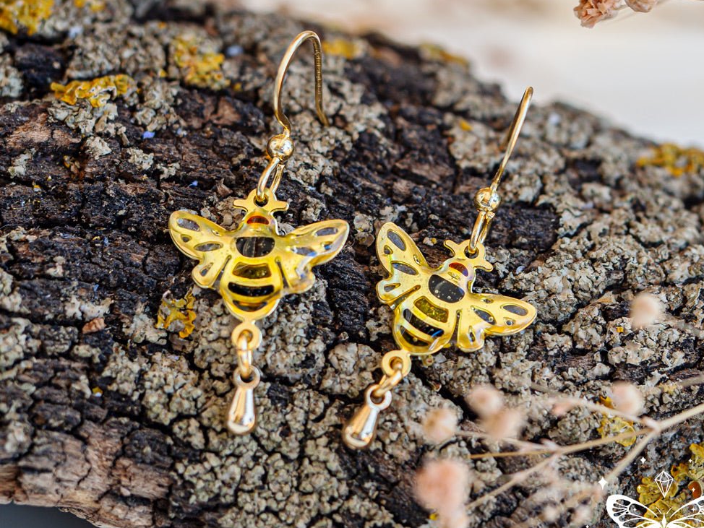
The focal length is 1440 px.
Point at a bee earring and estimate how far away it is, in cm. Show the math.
Location: (259, 249)
Edge pixels: (229, 430), (308, 32)
Apparent size = √((308 − 229)² + (430 − 32)²) = 406 px
True size ≈ 4.3 cm
Distance from the camera = focal length × true size / apparent size = 1440 × 4.3 / 406 = 15.3 cm
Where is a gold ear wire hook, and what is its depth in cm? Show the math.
Location: (280, 117)
Edge pixels: (263, 201), (311, 32)
Apparent size = √((311 − 263)² + (201 − 32)²) = 176 px
True size ≈ 2.0 cm
Distance from the camera = focal length × true size / apparent size = 1440 × 2.0 / 176 = 16.4 cm
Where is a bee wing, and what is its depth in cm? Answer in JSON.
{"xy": [200, 245], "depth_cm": 15.1}
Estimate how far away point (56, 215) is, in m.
0.153
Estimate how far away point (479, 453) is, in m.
0.146
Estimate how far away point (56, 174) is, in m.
0.156
